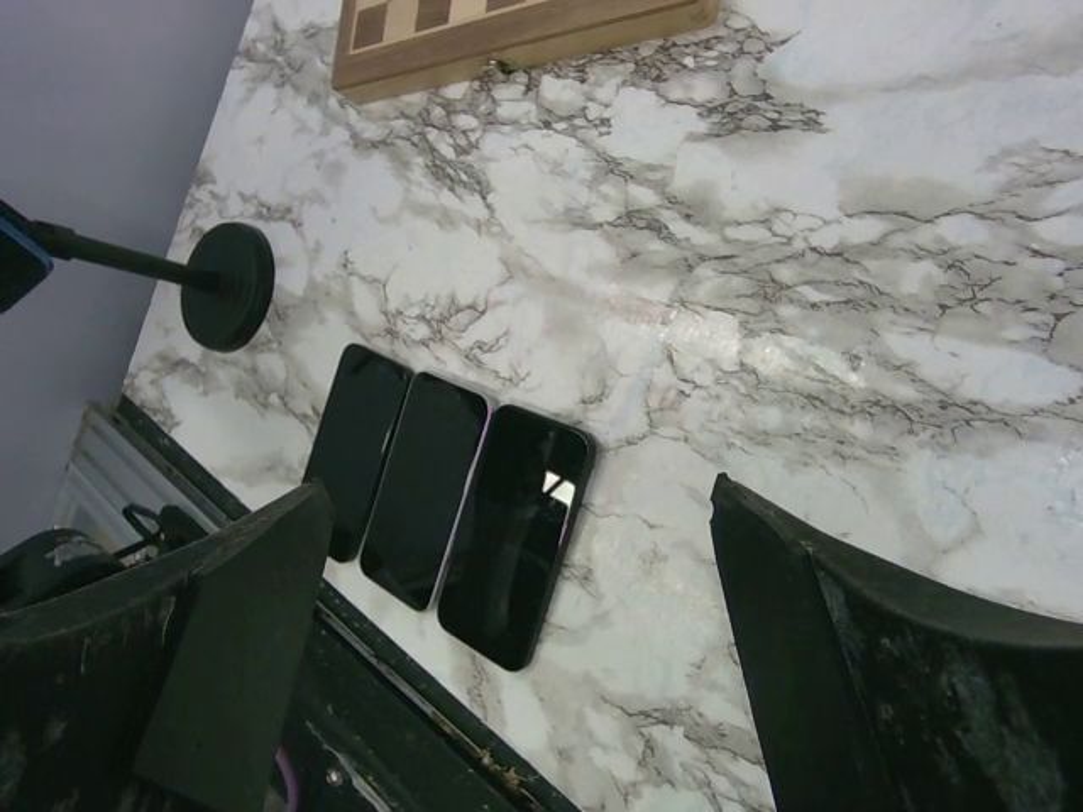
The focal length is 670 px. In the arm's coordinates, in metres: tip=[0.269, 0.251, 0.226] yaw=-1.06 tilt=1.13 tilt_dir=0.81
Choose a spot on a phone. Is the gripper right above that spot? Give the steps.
Phone: pixel (520, 508)
Going straight down, the gripper lands at: (757, 511)
Error right in the image: about -0.134 m
Error up in the image: about 0.004 m
Image right, in the arm's axes = (cos(yaw), sin(yaw)) = (cos(-1.06), sin(-1.06)) = (0.489, -0.872)
Image up, in the arm's axes = (-sin(yaw), cos(yaw)) = (0.872, 0.489)
Move = error right * image right + error up * image up = -0.134 * (0.489, -0.872) + 0.004 * (0.872, 0.489) = (-0.062, 0.119) m
New position = tip + move = (0.269, 0.251) + (-0.062, 0.119) = (0.207, 0.370) m
Distance to move = sqrt((-0.062)^2 + 0.119^2) = 0.134 m
Lined up (within 0.02 m)? 0.134 >= 0.02, so no
